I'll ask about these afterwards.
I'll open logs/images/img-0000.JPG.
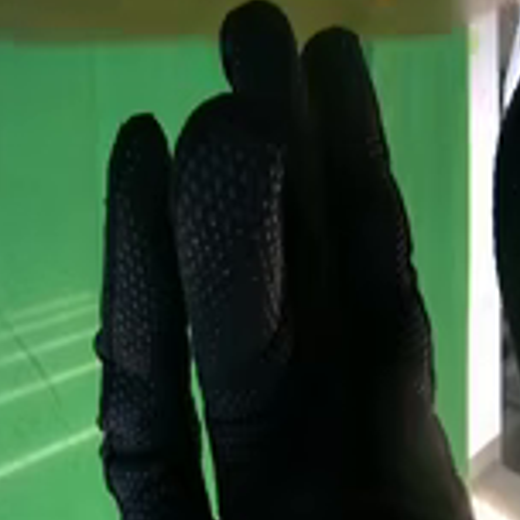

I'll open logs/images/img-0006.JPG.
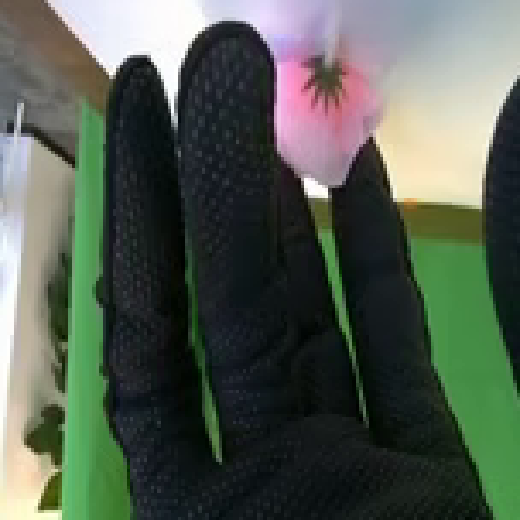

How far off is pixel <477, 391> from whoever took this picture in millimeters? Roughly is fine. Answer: 608 millimeters from the camera.
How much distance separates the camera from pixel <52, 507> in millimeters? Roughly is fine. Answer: Its depth is about 2839 millimeters.
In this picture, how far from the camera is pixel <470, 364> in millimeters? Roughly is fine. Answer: Approximately 615 millimeters.
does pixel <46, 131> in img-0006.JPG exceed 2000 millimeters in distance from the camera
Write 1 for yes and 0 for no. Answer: 1
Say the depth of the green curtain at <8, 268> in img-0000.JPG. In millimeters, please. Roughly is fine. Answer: 628 millimeters from the camera.
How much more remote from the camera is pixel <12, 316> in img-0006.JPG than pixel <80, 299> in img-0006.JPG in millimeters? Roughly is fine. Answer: Roughly 1905 millimeters.
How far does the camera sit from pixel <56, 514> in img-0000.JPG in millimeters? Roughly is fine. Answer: It's about 673 millimeters away.
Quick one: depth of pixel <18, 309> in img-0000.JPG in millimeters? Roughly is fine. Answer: Pixel <18, 309> in img-0000.JPG sits about 638 millimeters away.
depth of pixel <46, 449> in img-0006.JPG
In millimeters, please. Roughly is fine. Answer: The camera is 2816 millimeters from pixel <46, 449> in img-0006.JPG.
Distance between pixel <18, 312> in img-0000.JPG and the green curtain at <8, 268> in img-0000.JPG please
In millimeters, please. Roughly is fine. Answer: It comes to 42 millimeters.
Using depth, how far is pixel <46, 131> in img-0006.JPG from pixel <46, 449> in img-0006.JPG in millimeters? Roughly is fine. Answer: Approximately 1245 millimeters.
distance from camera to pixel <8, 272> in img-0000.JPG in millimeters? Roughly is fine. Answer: I'd say 628 millimeters.
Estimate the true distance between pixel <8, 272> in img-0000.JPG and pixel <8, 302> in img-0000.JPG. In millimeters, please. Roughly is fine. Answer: Somewhere around 27 millimeters.
